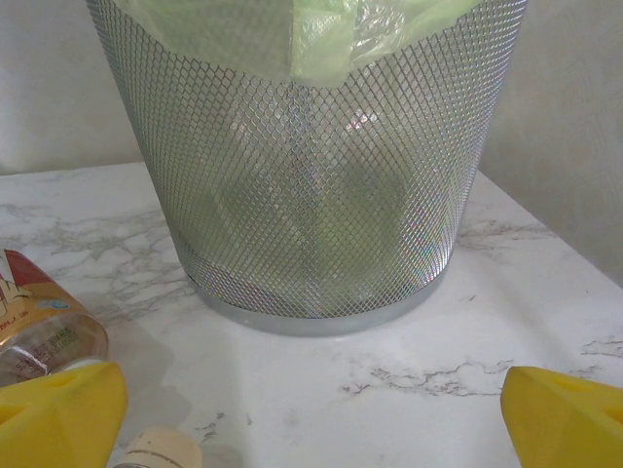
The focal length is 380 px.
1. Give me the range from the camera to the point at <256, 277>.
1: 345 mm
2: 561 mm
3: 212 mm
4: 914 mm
3
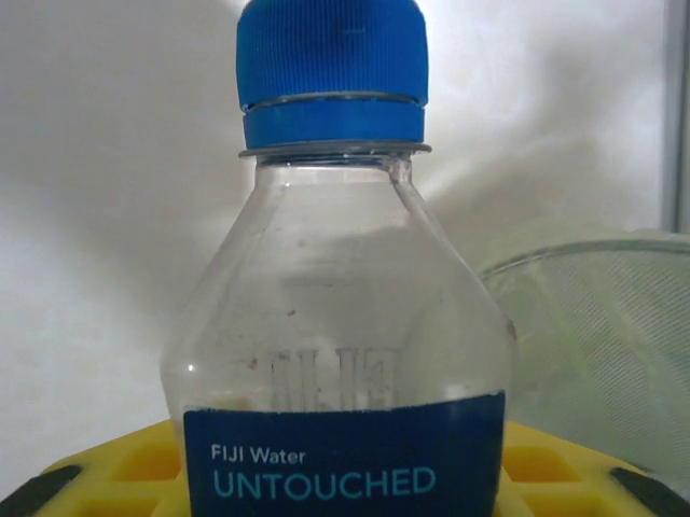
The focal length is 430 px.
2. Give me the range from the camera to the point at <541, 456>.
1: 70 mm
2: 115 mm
1
